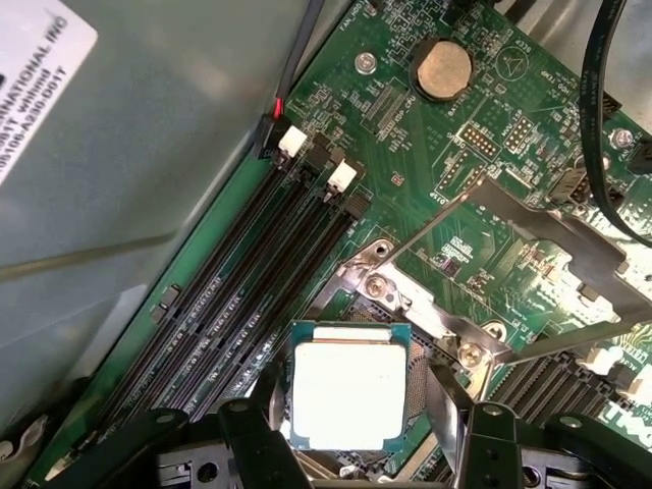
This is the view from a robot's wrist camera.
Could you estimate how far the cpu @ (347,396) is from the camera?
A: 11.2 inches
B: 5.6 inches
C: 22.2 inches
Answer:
B: 5.6 inches
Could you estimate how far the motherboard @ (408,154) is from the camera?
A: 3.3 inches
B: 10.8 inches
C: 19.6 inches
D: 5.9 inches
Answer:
D: 5.9 inches
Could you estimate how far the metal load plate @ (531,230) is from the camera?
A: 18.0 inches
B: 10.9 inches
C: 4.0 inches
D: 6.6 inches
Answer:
C: 4.0 inches
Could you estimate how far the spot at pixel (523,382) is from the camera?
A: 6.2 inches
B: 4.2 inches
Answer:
A: 6.2 inches
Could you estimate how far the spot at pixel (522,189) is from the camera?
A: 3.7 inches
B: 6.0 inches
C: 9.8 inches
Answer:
B: 6.0 inches
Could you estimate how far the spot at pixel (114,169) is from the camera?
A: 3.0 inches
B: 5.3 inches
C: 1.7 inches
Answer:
A: 3.0 inches
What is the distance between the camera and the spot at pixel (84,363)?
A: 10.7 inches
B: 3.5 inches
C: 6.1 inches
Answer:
C: 6.1 inches
